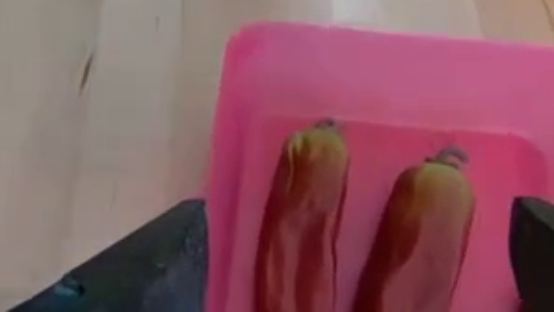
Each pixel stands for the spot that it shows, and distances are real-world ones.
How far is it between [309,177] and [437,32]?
14.9 cm

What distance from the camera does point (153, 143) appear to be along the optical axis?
0.324 meters

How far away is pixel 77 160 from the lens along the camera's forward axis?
0.317 metres

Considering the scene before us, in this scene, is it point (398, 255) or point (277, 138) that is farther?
point (277, 138)

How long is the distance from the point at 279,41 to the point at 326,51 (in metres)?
0.023

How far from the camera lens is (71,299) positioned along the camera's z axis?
7.0 centimetres

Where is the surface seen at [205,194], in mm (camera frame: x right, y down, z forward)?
(-36, 19, 311)

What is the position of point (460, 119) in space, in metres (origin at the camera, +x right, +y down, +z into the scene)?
(0.101, -0.020, 0.328)

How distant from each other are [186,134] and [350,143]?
0.289 ft

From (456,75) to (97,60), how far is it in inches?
7.85

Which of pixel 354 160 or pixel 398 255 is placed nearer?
pixel 398 255

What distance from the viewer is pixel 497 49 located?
28.1 cm

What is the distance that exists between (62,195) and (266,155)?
4.13 inches

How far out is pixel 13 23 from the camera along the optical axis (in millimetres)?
358

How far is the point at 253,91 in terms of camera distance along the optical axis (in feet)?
1.025

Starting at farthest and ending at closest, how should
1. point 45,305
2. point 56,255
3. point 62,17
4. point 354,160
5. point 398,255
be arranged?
point 62,17, point 354,160, point 56,255, point 398,255, point 45,305

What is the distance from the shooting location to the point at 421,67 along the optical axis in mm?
296

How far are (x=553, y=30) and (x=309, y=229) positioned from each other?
22.1 centimetres

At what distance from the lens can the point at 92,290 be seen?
0.072m

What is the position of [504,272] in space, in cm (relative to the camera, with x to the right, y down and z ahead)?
(11.2, 5.7, 29.6)

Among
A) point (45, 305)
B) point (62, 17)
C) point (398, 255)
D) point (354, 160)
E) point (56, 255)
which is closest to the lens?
point (45, 305)

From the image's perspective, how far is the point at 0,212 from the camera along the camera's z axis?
302 millimetres

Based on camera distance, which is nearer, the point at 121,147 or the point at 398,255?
the point at 398,255
